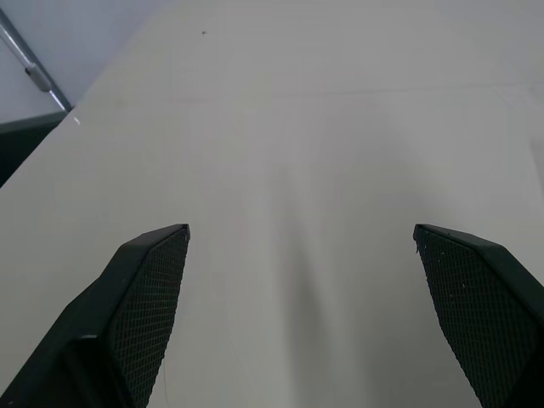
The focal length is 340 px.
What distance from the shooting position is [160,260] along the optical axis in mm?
77

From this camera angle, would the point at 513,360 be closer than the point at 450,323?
Yes

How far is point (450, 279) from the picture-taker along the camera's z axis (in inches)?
3.23

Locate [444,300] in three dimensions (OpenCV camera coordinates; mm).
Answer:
(44, 24, 85)

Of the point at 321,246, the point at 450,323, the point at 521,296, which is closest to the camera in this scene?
the point at 521,296

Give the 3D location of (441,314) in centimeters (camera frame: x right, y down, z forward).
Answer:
(4.4, 2.8, 8.6)

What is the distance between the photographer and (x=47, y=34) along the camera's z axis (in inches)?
32.37

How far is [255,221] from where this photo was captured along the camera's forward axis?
0.237 m

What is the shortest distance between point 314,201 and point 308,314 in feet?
0.274

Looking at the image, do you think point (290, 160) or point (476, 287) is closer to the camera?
point (476, 287)

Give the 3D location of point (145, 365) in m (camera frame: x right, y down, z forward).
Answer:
(-0.026, 0.032, 0.068)

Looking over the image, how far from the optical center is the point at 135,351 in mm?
64

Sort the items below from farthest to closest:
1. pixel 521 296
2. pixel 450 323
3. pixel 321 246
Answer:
1. pixel 321 246
2. pixel 450 323
3. pixel 521 296

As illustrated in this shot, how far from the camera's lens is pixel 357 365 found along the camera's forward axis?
15.9 cm

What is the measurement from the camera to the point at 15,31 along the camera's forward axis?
82.7cm

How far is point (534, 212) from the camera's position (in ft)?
0.683

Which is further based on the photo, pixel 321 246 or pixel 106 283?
pixel 321 246

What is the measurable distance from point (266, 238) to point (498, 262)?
0.542 feet

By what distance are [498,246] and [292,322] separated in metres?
0.130

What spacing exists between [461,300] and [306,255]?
0.137m

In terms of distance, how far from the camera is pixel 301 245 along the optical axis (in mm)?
218

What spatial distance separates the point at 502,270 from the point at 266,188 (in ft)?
0.653
